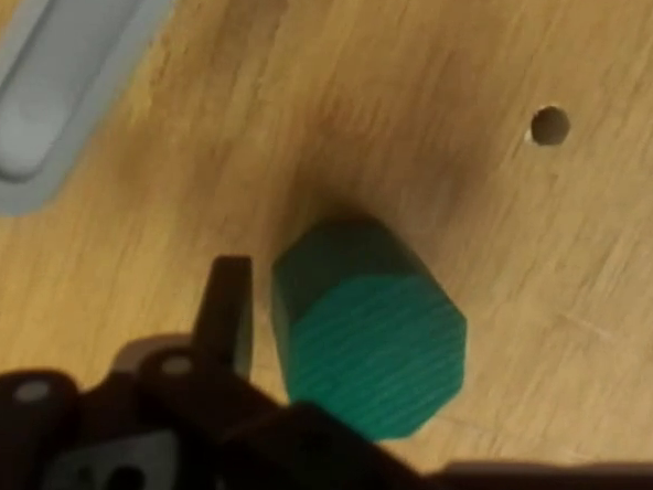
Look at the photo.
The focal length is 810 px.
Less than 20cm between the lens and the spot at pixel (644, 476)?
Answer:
yes
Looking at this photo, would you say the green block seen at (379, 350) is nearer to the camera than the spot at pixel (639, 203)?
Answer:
yes
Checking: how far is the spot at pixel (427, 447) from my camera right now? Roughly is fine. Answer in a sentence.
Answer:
The spot at pixel (427, 447) lies at roughly 22cm from the camera.
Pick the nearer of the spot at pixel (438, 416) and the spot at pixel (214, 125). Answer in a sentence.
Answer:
The spot at pixel (438, 416) and the spot at pixel (214, 125) differ in depth, and the closer of them is the spot at pixel (214, 125).
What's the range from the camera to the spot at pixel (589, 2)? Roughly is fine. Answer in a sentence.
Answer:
From where the picture was taken, the spot at pixel (589, 2) is about 19cm away.
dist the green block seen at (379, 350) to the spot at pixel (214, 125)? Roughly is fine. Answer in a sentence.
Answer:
The green block seen at (379, 350) and the spot at pixel (214, 125) are 6cm apart.
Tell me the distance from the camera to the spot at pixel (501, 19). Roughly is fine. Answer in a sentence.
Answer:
From the lens, the spot at pixel (501, 19) is about 19cm away.
